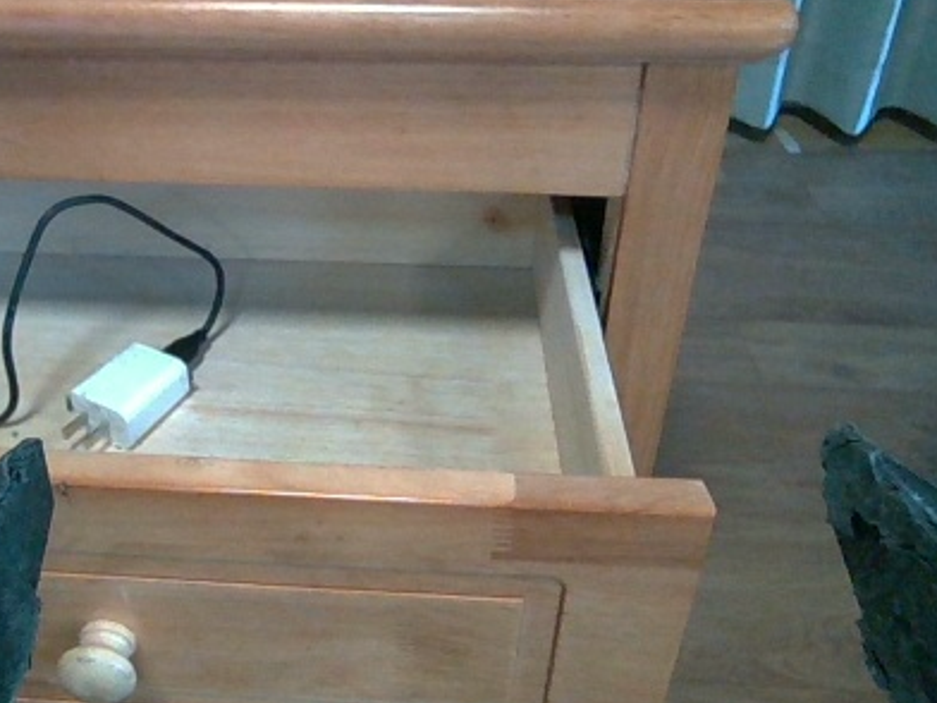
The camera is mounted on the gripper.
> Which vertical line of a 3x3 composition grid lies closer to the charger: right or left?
left
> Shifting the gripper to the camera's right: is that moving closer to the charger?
no
